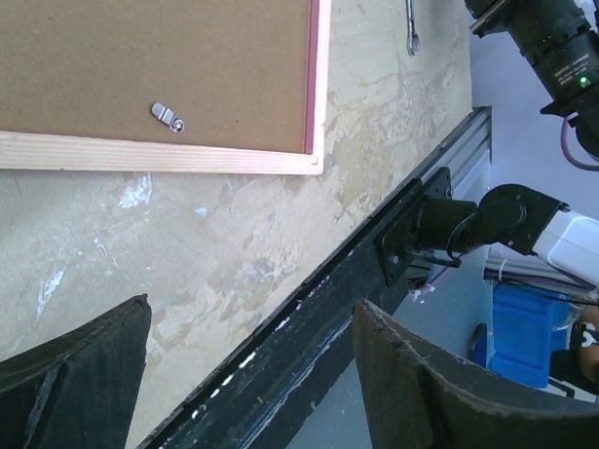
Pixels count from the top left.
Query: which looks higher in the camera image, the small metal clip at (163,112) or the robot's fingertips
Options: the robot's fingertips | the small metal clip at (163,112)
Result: the small metal clip at (163,112)
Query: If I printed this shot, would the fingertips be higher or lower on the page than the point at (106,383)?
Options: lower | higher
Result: higher
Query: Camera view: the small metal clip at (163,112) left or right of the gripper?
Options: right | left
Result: left
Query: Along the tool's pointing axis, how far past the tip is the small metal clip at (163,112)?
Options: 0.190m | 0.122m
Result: 0.122m
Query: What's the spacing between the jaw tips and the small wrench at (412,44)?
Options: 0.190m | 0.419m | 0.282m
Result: 0.419m
